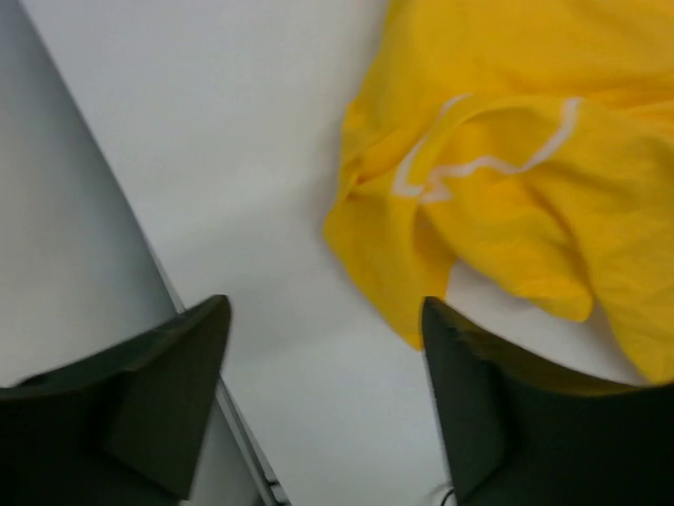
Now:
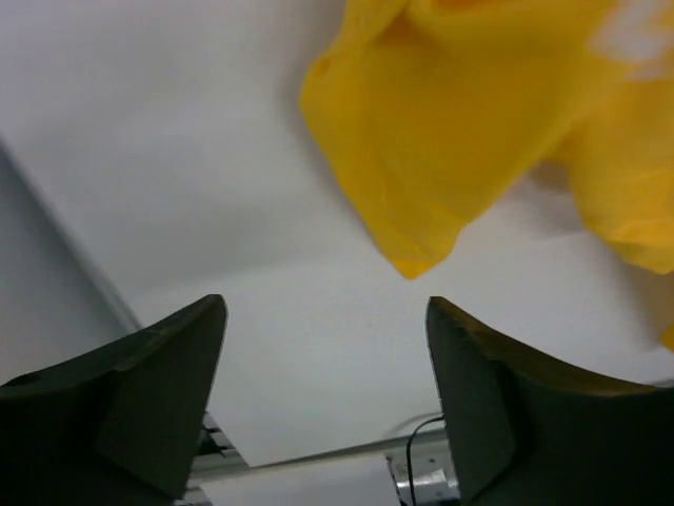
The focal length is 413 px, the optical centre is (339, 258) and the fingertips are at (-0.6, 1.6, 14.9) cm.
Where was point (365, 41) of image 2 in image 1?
[343, 199]
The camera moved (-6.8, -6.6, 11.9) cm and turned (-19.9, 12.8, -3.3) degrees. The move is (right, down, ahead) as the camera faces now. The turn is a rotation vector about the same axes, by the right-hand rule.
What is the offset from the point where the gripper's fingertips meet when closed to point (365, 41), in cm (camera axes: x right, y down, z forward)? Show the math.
In image 1: (343, 199)
Lens distortion: small
Corrected for the turn = (343, 199) rotated by (19.9, -12.8, 3.3) degrees = (252, 31)
Disparity in x = 252 - 365 = -113 px
Pixels from centre = 252 - 339 = -87 px
Depth = (focal length * move right - pixels from centre * move ahead) / disparity = (413 * (-6.8) - (-87) * 11.9) / (-113) = (-2808.4 - (-1035.3)) / (-113) = -1773.1 / (-113) = 15.7 cm
Right of the camera = (x - centre x) * depth / focal length = (365 - 339) * 15.7 / 413 = 1.0 cm
Down from the camera = (y - centre y) * depth / focal length = (41 - 258) * 15.7 / 413 = -8.2 cm
From the fingertips = (right, down, depth) - fingertips = (1.0, -8.2, 15.7) - (-0.6, 1.6, 14.9) = (1.6, -9.8, 0.8) cm
Would closing now pinch that exact spot? no
